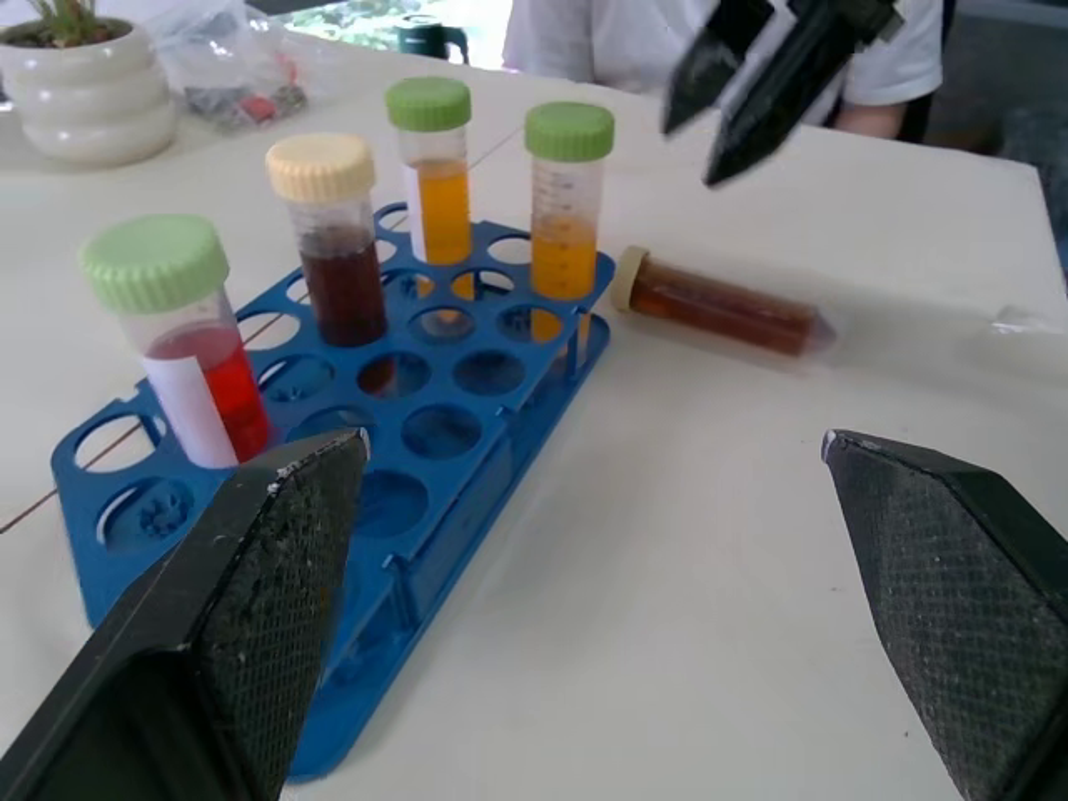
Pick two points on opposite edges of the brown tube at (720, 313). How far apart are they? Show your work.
True size ≈ 2.6 cm
Endpoints: (716, 332), (729, 283)
Size in pixels = √((729 − 716)² + (332 − 283)²) = 51 px
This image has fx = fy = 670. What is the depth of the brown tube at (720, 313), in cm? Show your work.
Distance from the camera = focal length × true size ÷ size in pixels = 670 × 2.6 ÷ 51 = 34.2 cm
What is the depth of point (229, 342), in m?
0.195
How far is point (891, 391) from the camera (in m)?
0.320
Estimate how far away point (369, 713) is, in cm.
20.0
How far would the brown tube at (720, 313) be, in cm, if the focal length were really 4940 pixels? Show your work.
Distance from the camera = focal length × true size ÷ size in pixels = 4940 × 2.6 ÷ 51 = 251.8 cm
